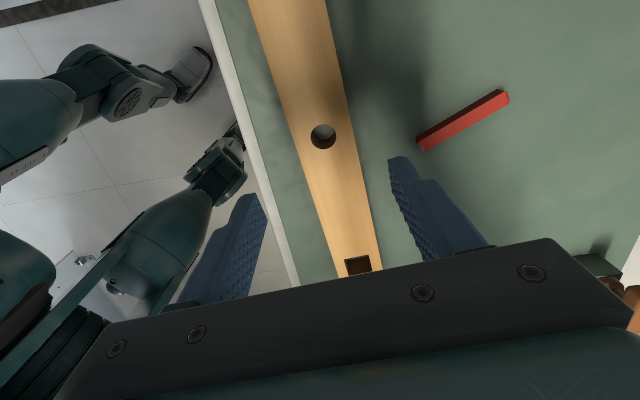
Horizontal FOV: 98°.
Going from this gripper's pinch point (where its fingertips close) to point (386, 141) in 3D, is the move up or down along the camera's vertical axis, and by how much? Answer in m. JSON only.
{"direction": "up", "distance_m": 0.050}

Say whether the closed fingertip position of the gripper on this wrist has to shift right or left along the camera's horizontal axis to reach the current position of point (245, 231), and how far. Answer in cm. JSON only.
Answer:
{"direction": "left", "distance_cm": 3.6}

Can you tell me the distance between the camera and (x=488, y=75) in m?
0.234

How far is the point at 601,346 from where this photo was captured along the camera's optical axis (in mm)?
41

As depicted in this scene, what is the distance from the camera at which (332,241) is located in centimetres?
29.0

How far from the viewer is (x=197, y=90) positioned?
98.6 cm

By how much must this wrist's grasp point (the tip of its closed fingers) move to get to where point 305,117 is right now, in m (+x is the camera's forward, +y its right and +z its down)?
(0.073, -0.014, -0.062)

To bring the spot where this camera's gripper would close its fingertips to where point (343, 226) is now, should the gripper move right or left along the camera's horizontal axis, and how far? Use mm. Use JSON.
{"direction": "right", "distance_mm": 21}

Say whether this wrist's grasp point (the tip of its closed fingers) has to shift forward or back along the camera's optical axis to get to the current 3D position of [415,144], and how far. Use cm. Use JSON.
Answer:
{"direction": "forward", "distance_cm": 11.2}

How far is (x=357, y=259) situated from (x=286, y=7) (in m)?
0.257

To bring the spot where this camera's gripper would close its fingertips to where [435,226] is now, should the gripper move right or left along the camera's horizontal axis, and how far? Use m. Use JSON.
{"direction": "right", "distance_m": 0.035}

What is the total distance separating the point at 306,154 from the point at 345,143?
0.035 metres

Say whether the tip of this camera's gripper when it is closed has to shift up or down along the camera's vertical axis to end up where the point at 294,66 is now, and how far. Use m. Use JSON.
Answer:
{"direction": "up", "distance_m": 0.094}

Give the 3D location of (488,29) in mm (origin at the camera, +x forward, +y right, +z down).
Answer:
(217, 131, -132)

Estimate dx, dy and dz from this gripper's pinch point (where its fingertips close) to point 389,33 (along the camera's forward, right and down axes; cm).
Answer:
(6.6, 5.2, -12.5)

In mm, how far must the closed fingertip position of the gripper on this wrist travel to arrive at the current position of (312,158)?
96

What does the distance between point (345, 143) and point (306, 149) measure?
0.110ft

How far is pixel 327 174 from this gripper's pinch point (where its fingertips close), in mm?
100

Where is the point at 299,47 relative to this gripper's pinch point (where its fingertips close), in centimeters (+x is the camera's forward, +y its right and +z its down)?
(4.7, -1.7, -10.4)

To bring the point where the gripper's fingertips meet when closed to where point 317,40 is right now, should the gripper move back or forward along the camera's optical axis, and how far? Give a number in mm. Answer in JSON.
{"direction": "forward", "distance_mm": 45}
